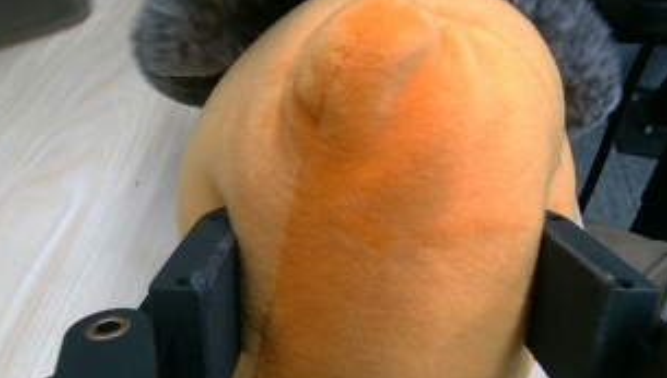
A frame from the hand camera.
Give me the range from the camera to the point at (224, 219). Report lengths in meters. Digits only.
0.090
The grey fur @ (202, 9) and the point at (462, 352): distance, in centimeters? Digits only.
11.4
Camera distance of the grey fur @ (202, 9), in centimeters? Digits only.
13.7
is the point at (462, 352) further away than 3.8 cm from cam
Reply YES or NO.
YES
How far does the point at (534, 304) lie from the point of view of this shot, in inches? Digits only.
3.4
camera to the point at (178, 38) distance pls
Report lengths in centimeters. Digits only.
14.0
